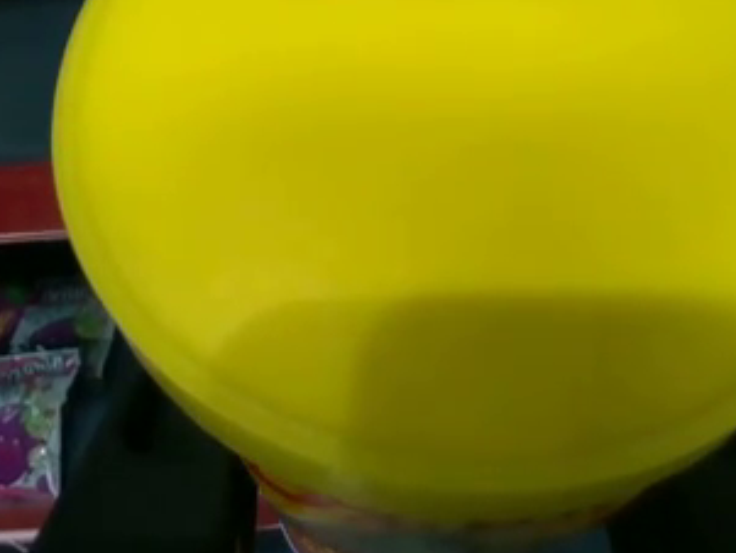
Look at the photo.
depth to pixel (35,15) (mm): 470
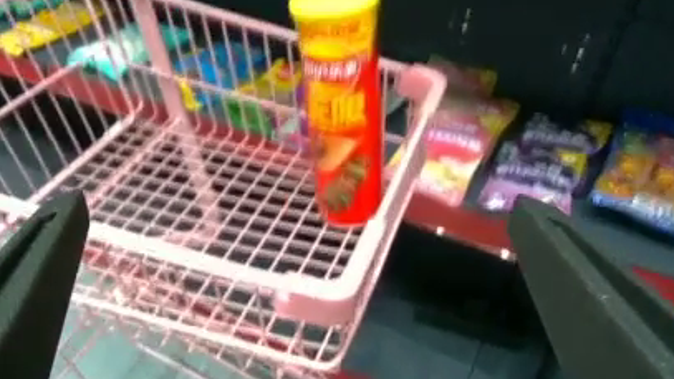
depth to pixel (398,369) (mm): 970
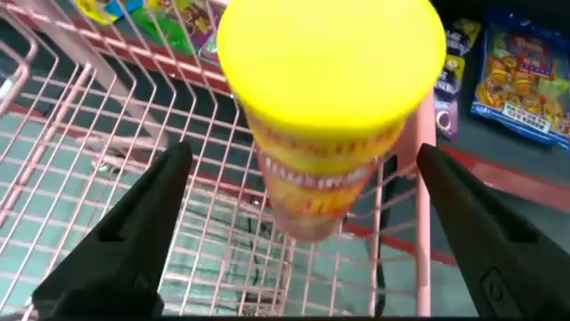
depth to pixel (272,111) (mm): 83
